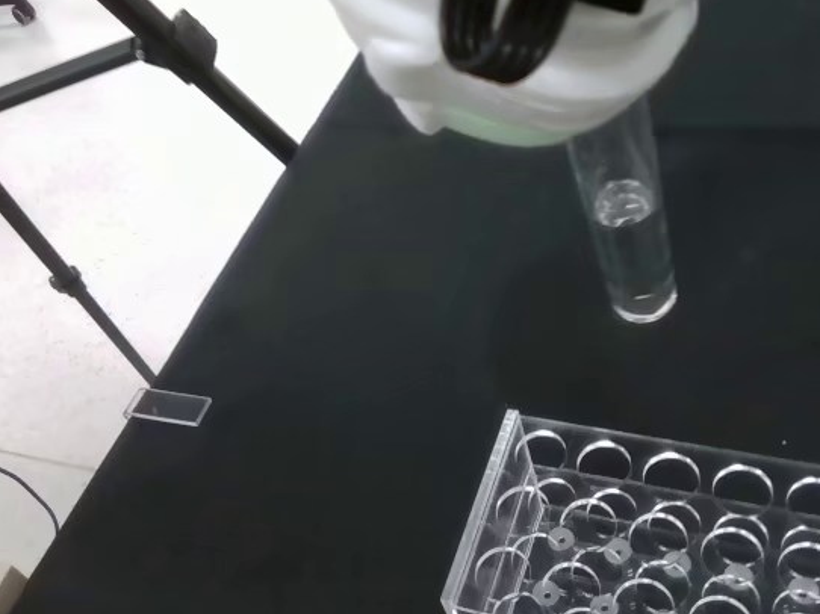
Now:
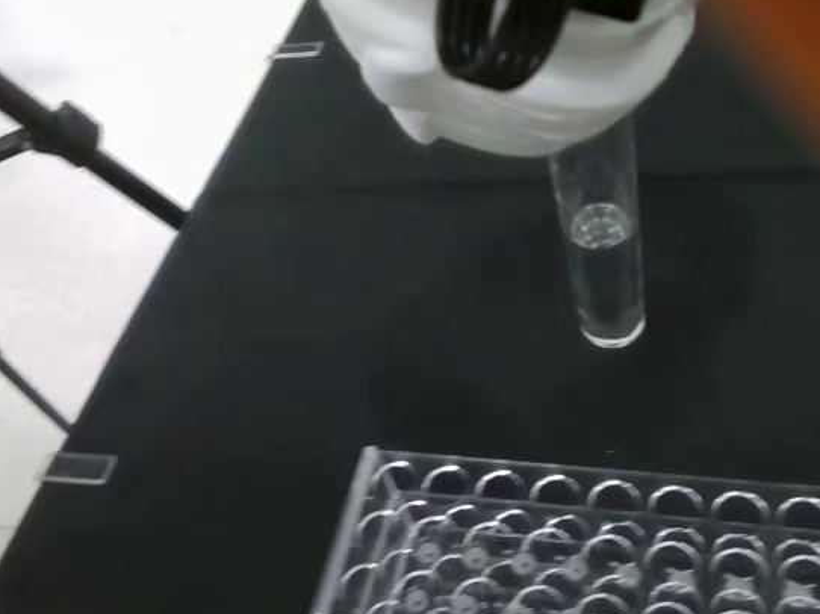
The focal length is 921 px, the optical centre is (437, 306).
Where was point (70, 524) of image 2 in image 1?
[157, 465]
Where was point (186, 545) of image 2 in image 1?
[283, 501]
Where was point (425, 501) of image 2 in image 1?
[562, 481]
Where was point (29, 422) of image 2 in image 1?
[105, 361]
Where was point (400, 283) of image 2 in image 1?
[531, 237]
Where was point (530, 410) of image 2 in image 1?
[682, 390]
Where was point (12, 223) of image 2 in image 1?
[103, 161]
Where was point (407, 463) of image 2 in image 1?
[546, 436]
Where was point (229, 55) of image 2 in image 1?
[329, 8]
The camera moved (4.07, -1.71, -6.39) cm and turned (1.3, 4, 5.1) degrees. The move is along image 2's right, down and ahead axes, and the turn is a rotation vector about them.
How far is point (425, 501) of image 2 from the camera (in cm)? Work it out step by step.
Match in image 1: (562, 481)
Lens distortion: small
Without the rotation = (562, 481) rotated by (-1.3, -4, -5.1) degrees = (513, 492)
Disparity in x = 513 - 425 = 88 px
Pixels from centre = 513 - 437 = 76 px
Depth = (focal length × move right - pixels from centre × move ahead) / disparity = (921 × 4.07 - 76 × (-6.39)) / 88 = (3748.47 - (-485.64)) / 88 = 4234.11 / 88 = 48.1 cm
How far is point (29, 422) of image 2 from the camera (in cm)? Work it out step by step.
Match in image 1: (105, 361)
Lens distortion: small
Without the rotation = (105, 361) rotated by (-1.3, -4, -5.1) degrees = (37, 417)
Disparity in x = 37 - 29 = 8 px, too small to triangulate
Estimated depth ≈ 182.6 cm
